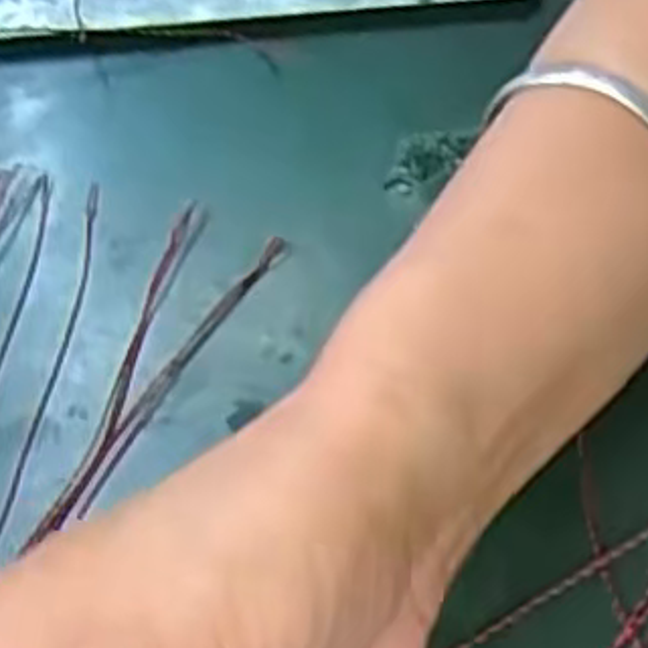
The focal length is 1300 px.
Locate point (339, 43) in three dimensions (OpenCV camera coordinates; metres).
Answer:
(0.005, -0.083, 0.384)

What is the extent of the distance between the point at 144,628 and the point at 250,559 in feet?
0.063

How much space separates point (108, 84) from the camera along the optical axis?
0.379 meters

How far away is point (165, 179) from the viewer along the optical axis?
0.364 metres

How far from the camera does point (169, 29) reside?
0.386 metres

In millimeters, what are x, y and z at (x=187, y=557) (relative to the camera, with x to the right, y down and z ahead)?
(-20, 35, 196)

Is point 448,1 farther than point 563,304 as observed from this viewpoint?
Yes

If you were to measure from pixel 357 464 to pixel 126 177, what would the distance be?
0.172 metres

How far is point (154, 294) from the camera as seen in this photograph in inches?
13.55

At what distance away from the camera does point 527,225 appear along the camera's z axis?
0.254m

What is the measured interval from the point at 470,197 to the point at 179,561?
0.348ft

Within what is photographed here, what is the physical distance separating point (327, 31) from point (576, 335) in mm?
167

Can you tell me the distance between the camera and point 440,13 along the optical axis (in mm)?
381

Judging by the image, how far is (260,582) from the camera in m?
0.197

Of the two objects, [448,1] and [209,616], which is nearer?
[209,616]

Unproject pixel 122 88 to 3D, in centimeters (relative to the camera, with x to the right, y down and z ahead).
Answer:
(-5.8, -6.8, 38.0)

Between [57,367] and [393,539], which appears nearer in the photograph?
[393,539]

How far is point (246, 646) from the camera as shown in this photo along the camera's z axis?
0.192 m

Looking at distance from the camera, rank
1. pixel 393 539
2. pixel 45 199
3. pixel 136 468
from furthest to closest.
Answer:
pixel 45 199
pixel 136 468
pixel 393 539

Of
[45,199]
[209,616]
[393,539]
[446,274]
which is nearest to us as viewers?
[209,616]

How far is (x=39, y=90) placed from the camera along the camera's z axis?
381 millimetres

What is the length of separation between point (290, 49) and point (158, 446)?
0.133 m
